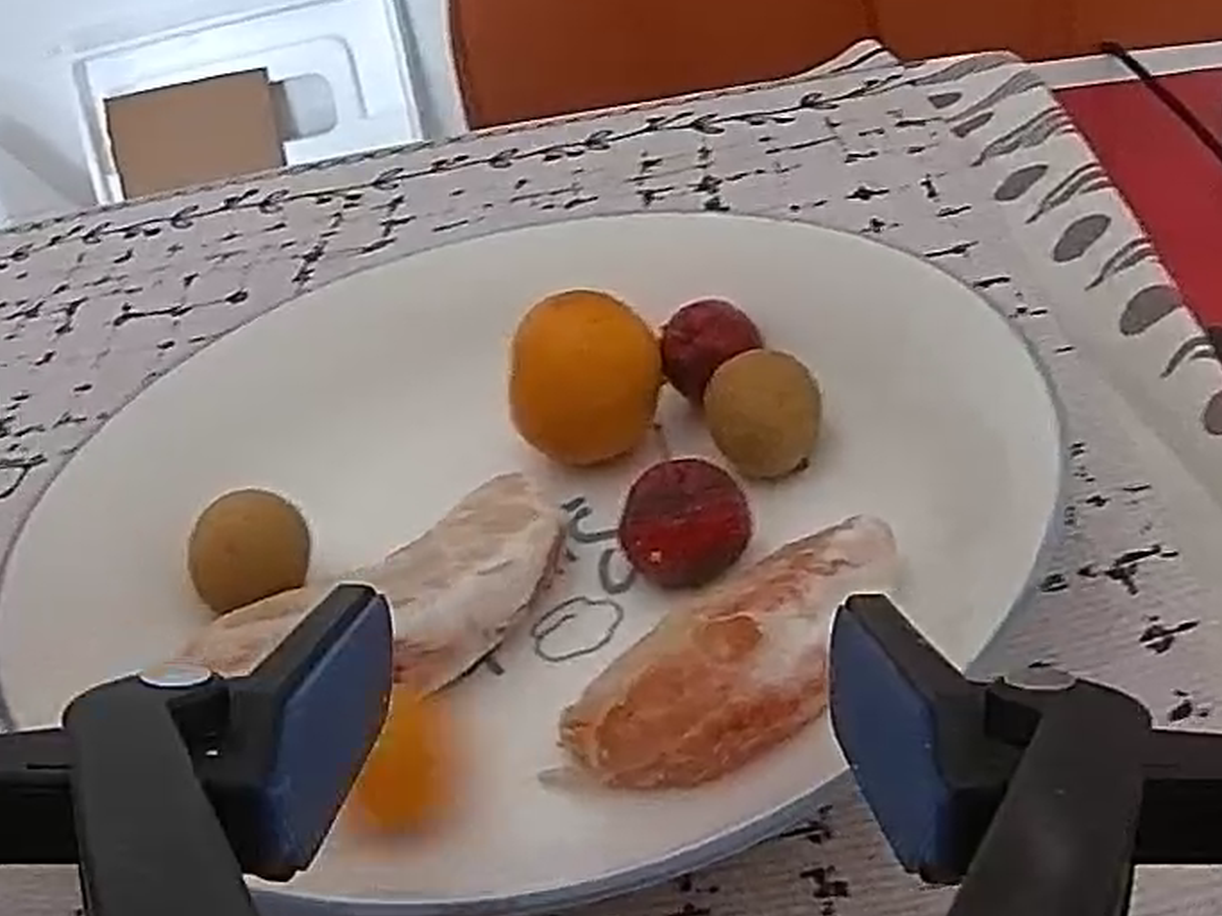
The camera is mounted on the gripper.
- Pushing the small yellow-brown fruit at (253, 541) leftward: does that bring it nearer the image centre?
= no
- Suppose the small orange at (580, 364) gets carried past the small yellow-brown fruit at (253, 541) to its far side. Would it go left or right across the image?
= left
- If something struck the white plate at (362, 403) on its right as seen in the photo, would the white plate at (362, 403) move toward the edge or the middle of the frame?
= the edge
